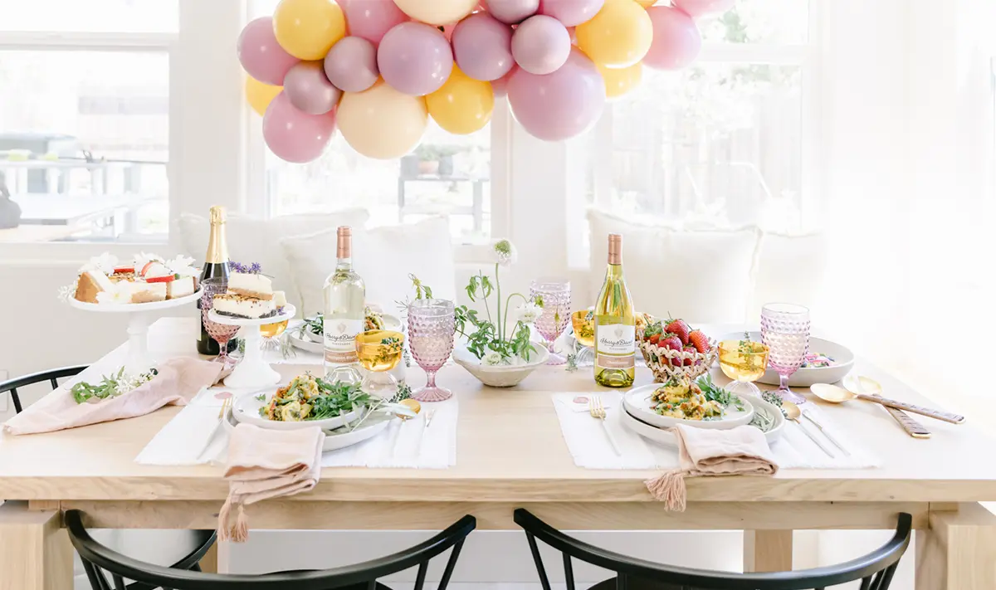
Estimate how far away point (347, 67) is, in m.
2.30
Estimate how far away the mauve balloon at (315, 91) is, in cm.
235.7
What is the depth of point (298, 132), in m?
2.49
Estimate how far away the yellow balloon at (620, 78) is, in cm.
261.1
